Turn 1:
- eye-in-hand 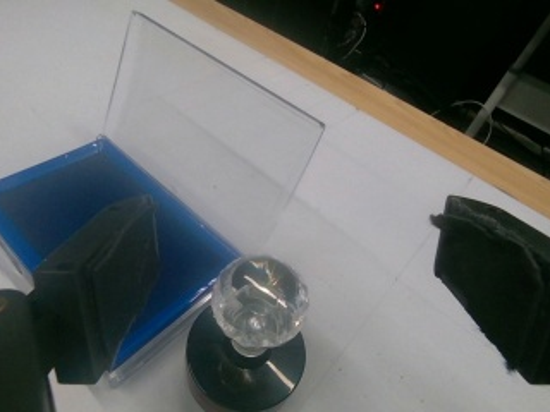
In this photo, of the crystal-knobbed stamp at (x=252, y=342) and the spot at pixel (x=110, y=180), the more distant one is the spot at pixel (x=110, y=180).
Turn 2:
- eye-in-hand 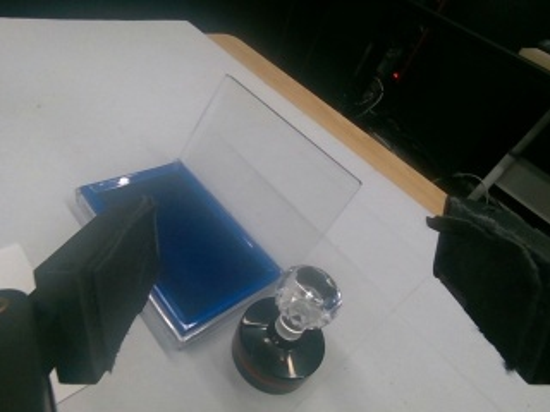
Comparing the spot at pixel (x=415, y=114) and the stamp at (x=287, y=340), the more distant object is the spot at pixel (x=415, y=114).
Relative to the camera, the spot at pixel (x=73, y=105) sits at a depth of three hundred forty-nine millimetres.
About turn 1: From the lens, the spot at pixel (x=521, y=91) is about one thousand three hundred eighty-eight millimetres away.
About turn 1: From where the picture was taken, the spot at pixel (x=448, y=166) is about three hundred twenty-nine millimetres away.
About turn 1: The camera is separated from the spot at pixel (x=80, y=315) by sixty-three millimetres.
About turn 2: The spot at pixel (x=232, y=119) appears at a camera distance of two hundred eighty-nine millimetres.
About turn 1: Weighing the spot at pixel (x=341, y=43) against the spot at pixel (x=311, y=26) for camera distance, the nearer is the spot at pixel (x=311, y=26).
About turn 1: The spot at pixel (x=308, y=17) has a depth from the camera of one thousand four hundred thirty-nine millimetres.
